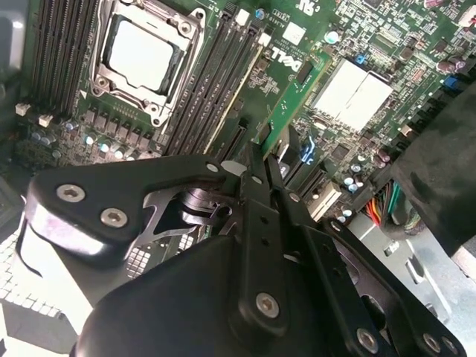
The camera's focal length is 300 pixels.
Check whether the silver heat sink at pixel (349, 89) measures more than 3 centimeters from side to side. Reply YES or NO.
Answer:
YES
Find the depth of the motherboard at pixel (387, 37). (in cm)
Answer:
21.0 centimeters
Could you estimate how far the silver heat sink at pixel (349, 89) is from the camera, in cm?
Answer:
22.2 centimeters
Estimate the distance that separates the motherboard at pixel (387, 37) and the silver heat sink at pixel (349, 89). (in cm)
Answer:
4.3 centimeters
